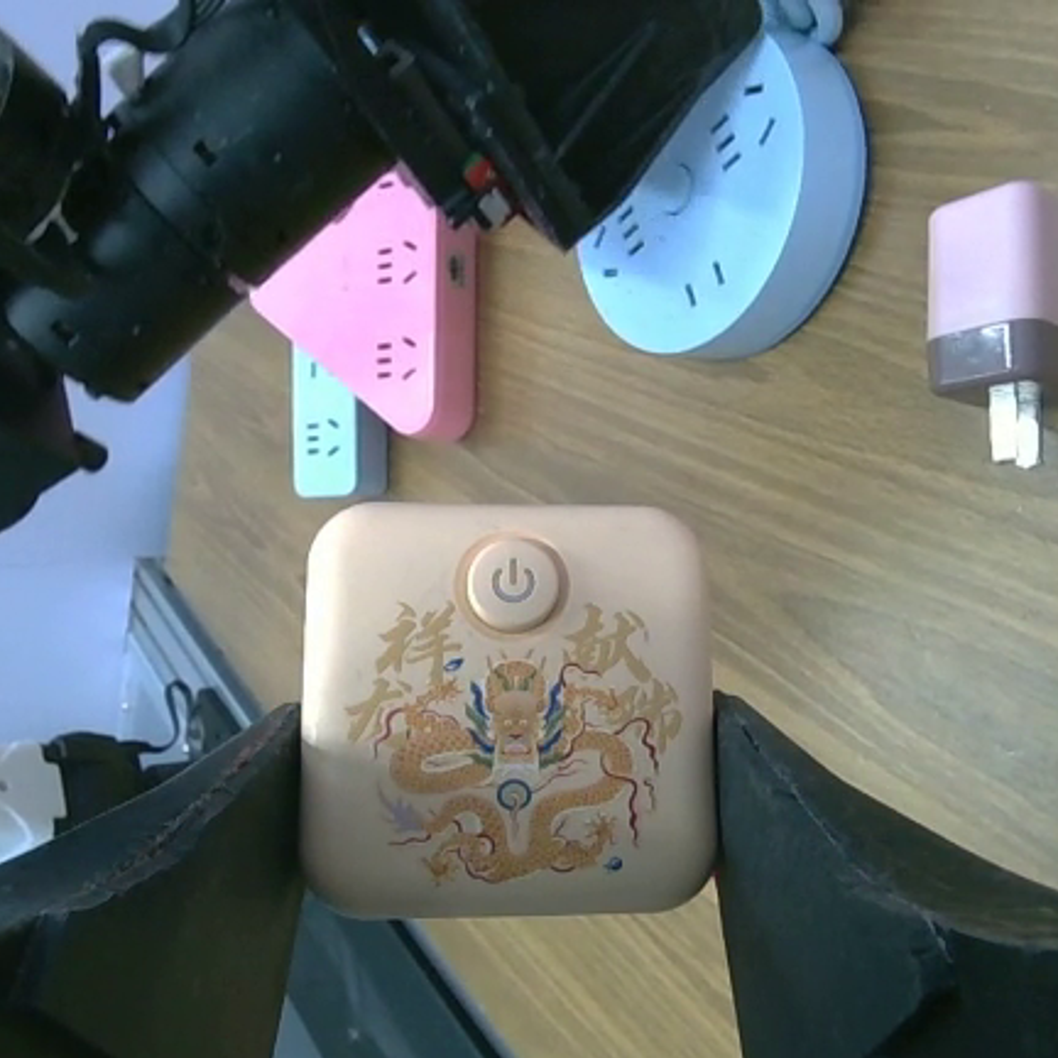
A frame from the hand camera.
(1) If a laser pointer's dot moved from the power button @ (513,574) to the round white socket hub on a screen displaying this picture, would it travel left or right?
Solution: right
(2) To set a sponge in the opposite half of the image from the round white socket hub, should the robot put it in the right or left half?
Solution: left
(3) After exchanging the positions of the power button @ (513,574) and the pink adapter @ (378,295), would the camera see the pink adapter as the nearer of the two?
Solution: yes
